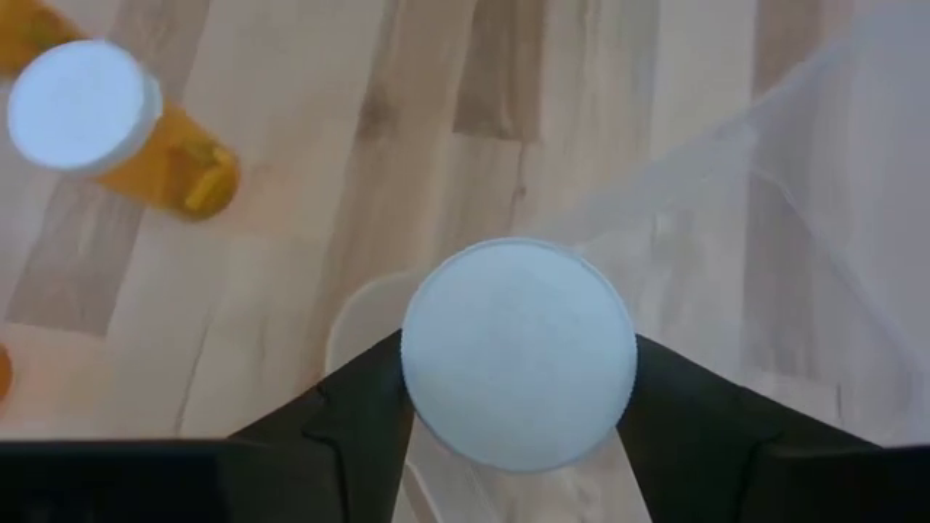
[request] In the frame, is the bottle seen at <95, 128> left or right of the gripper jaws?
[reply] left
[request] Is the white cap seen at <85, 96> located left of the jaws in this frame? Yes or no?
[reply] yes
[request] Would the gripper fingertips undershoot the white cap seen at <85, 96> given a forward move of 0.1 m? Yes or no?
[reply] no
